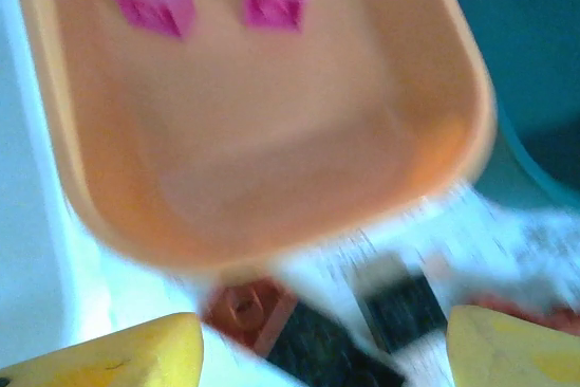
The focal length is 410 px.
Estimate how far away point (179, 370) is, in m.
0.080
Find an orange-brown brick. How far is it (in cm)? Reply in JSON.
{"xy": [247, 311], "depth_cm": 17.6}
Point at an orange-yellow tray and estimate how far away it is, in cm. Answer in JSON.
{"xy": [293, 147], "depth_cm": 21.5}
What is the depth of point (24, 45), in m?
0.205
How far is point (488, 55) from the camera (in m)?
0.248
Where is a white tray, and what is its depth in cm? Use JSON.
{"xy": [7, 242], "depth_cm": 18.7}
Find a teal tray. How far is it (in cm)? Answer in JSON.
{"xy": [567, 84], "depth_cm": 25.2}
